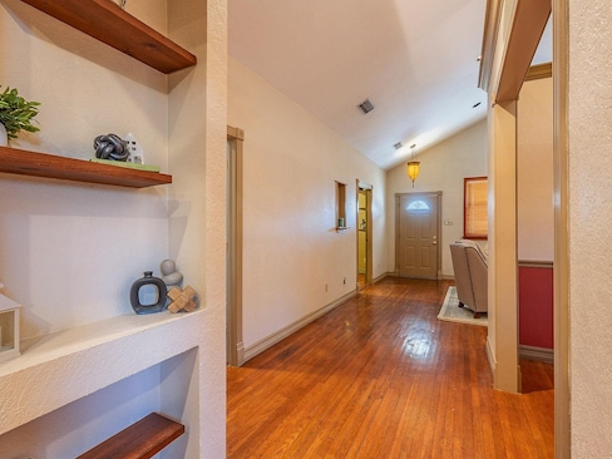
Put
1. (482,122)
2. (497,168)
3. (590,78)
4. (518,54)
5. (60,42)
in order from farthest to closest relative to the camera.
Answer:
(482,122), (497,168), (518,54), (60,42), (590,78)

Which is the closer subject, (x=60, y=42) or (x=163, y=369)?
(x=60, y=42)

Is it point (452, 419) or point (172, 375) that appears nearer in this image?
point (172, 375)

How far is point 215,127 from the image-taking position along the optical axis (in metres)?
1.39

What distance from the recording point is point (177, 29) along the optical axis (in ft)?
4.74

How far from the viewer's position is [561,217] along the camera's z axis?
833 millimetres

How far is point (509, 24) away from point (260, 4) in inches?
63.1

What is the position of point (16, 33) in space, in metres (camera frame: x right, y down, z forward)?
(-0.92, -0.62, 0.99)

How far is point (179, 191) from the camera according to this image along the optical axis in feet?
4.64

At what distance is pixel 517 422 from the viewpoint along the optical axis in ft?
7.15

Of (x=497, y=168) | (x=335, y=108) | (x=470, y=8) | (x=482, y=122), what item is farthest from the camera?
(x=482, y=122)

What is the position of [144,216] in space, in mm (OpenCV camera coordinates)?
(-696, -57, 1383)

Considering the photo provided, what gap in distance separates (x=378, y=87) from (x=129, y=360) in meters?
3.90

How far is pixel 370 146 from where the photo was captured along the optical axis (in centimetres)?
589

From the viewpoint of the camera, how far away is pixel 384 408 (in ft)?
7.60

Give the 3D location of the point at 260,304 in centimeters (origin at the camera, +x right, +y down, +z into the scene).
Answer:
(-45, 72, 317)

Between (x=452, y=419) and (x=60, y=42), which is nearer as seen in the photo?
(x=60, y=42)

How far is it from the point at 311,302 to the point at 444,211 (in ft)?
15.6

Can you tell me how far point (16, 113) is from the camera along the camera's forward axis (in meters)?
0.89

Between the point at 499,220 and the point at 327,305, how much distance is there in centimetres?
271

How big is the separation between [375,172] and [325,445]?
231 inches

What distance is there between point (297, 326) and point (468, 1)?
375cm

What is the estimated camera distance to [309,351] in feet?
10.8
